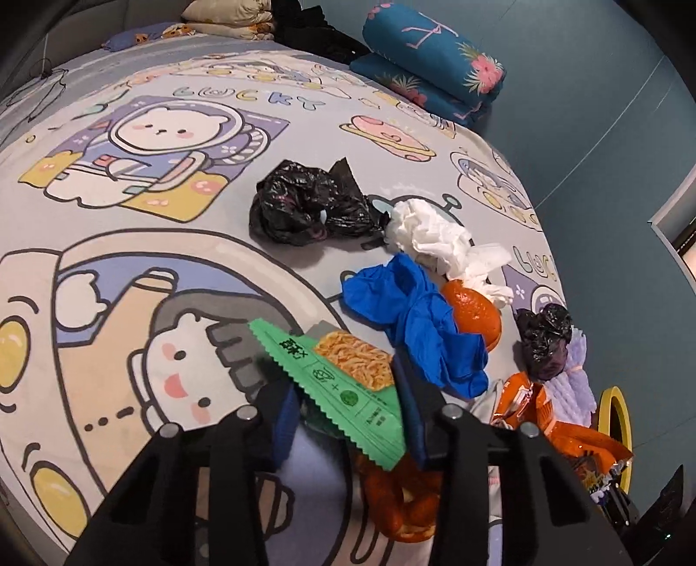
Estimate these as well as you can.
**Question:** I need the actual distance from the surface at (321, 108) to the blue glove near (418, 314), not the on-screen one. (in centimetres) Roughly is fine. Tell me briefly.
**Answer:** distance from the surface at (321, 108) to the blue glove near (418, 314) is roughly 39 cm

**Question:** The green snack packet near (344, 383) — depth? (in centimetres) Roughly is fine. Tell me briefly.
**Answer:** The green snack packet near (344, 383) lies at roughly 10 cm from the camera.

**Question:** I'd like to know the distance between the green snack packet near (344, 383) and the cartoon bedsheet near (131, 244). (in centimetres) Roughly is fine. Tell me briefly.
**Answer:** From the green snack packet near (344, 383) to the cartoon bedsheet near (131, 244) it is 15 cm.

